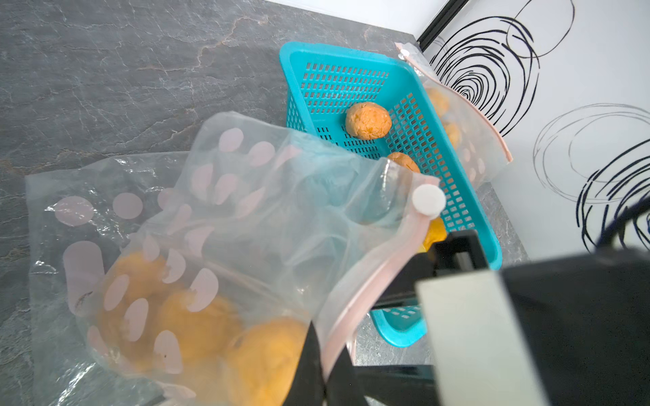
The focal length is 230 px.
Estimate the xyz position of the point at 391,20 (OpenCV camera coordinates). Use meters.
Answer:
(0.184, -0.468, 0.614)

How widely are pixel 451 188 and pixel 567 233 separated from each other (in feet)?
1.415

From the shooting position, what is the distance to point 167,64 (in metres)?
0.313

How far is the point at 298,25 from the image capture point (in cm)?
46.8

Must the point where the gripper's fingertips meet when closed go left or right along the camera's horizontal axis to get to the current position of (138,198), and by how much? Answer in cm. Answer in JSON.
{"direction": "left", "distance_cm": 19.5}

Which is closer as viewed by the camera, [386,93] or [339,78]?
[339,78]

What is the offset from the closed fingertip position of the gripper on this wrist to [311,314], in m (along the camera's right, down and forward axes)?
(-0.008, 0.025, 0.071)

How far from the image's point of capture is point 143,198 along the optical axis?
0.793ft

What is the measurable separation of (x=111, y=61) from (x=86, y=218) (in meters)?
0.194

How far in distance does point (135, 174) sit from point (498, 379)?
321 millimetres

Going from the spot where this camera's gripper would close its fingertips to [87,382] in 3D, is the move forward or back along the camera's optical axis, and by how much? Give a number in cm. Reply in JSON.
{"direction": "forward", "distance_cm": 9.5}

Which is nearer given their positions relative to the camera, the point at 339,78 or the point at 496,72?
the point at 339,78

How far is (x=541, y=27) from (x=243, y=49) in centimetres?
67.0

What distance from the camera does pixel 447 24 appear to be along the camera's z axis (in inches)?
26.45

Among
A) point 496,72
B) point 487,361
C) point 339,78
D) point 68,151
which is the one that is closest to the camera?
point 487,361

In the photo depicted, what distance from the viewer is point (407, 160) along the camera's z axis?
1.270 feet

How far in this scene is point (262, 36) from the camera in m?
0.411

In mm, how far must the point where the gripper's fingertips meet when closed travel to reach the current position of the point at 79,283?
240

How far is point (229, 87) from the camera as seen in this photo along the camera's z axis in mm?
345

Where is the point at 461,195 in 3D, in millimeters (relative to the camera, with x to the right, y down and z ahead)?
(225, -15, 368)

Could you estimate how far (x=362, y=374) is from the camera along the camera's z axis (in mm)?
129

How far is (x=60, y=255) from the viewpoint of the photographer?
0.201 metres

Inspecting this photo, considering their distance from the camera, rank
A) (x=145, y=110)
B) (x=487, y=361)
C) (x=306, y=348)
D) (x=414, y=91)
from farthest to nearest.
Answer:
(x=414, y=91)
(x=145, y=110)
(x=306, y=348)
(x=487, y=361)

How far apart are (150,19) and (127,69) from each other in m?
0.094

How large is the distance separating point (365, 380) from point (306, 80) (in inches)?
13.04

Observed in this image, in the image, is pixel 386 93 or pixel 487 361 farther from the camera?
pixel 386 93

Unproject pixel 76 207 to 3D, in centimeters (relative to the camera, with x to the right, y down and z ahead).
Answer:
(-23.5, 0.2, 21.6)
